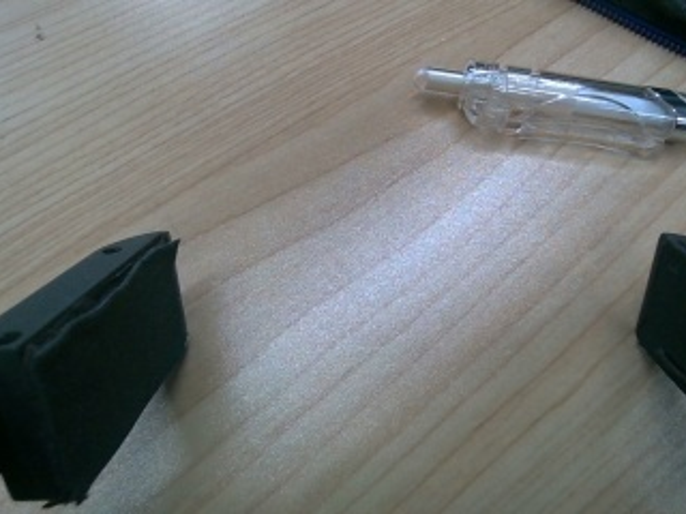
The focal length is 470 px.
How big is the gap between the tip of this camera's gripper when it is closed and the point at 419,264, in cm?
0.8

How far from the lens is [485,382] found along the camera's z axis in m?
0.09

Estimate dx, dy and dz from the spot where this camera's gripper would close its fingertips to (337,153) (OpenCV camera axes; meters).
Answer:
(-0.020, -0.028, 0.005)

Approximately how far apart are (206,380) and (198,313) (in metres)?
0.01

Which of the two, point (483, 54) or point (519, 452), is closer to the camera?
point (519, 452)

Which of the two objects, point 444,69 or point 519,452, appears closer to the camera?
point 519,452

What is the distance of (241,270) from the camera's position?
4.11 inches

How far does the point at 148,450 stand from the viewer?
3.60 inches

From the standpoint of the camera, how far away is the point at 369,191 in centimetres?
11.0

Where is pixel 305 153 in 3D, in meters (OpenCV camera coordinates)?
(-0.009, -0.026, 0.115)

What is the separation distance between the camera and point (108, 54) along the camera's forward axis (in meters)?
0.13

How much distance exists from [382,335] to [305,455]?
2.7 centimetres

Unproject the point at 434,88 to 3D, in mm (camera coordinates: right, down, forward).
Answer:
(23, -42, 115)

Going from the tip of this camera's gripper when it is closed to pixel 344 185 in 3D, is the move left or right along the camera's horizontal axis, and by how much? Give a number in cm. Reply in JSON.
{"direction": "left", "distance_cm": 1.9}

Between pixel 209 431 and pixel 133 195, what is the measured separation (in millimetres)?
58

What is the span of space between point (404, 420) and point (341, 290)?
30 millimetres

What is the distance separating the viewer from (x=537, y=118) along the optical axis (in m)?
0.11

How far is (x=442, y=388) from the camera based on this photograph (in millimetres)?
92

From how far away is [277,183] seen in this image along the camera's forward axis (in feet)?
0.37

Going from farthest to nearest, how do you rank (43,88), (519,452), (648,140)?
1. (43,88)
2. (648,140)
3. (519,452)

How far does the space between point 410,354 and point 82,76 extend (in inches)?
4.43

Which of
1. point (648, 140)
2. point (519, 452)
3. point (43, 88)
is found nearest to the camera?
point (519, 452)

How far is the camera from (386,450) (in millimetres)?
88

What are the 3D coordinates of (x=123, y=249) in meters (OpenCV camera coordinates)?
(-0.035, -0.001, 0.078)

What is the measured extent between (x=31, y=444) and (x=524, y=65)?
13.1 centimetres

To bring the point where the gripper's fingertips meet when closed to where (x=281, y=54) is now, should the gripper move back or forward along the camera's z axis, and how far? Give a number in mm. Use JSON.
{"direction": "forward", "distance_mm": 18}
